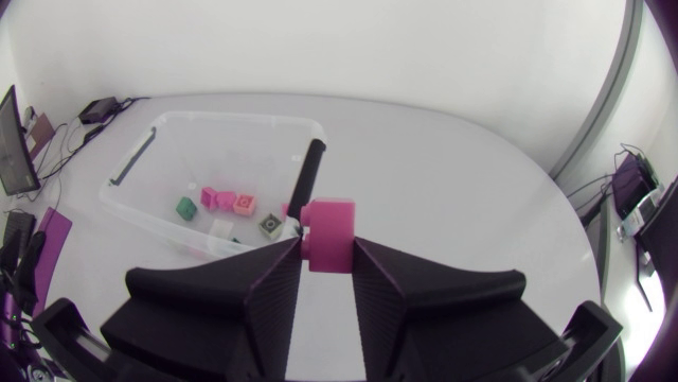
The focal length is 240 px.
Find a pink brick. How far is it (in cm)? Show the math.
Position in the image: (326, 232)
Opposite edges: (327, 271), (331, 198)
Apparent size = sqrt((331 - 327)^2 + (271 - 198)^2) = 73 px
Physical size: about 3.3 cm
Depth = focal length * physical size / apparent size = 240 * 3.3 / 73 = 10.8 cm
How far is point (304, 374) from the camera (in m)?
0.246
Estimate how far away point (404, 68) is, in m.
0.589
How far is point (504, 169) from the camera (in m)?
0.512
